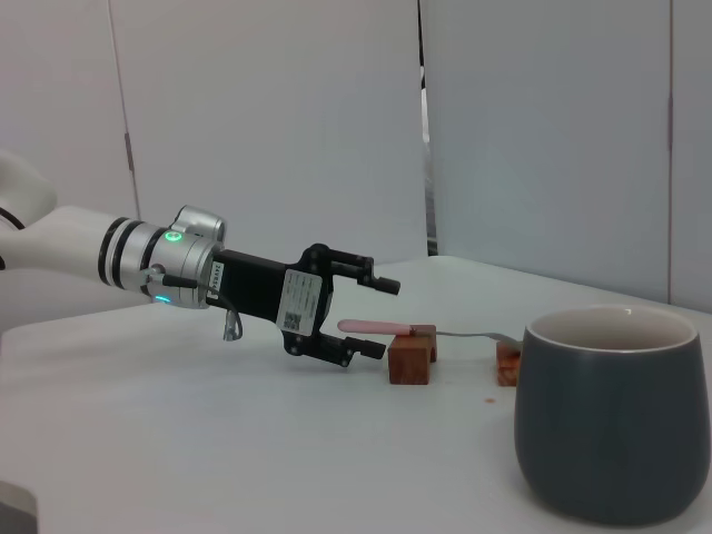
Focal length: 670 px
### Pixel (530, 374) and pixel (371, 401): distance, in centimeters?
~17.9 centimetres

### Say the depth of pixel (673, 462). Use centimeters.
~30.4 centimetres

### Between the pink handle at (373, 327) and pixel (255, 21), what's the distance, in centimeters?
~49.0 centimetres

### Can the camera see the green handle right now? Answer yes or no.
no

